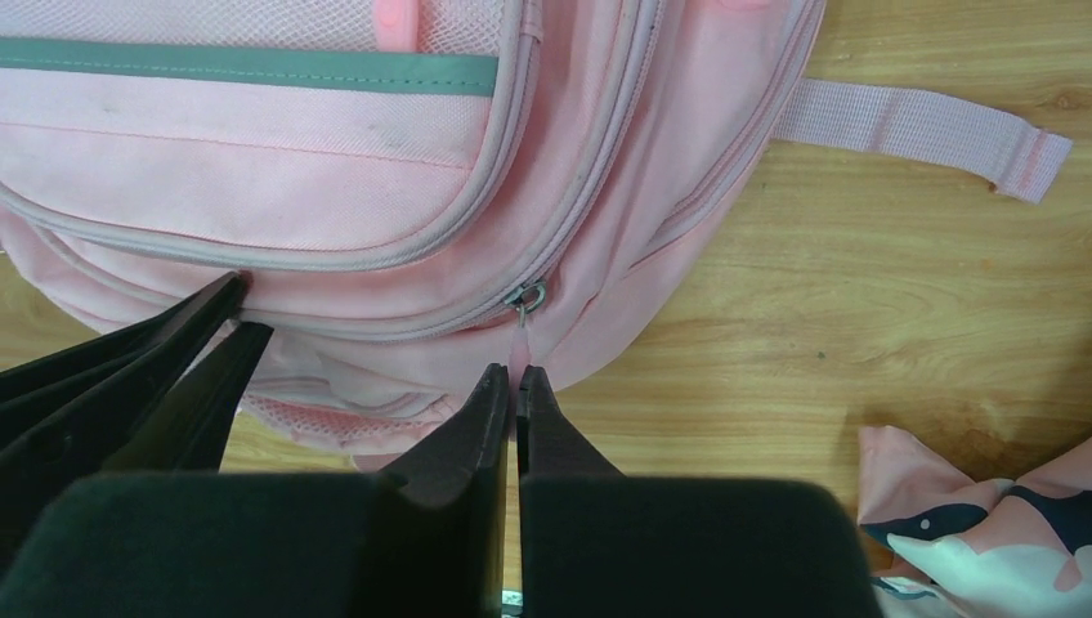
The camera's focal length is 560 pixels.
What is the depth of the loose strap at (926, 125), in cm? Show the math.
Physical span ≈ 2.6 cm
Opposite edges: (918, 159), (935, 93)
Apparent span = √((935 − 918)² + (159 − 93)²) = 68 px
Distance = focal length × physical span / apparent span = 560 × 2.6 / 68 = 21.4 cm
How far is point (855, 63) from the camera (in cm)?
22.4
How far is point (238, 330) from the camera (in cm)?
19.2
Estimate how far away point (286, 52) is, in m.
0.158
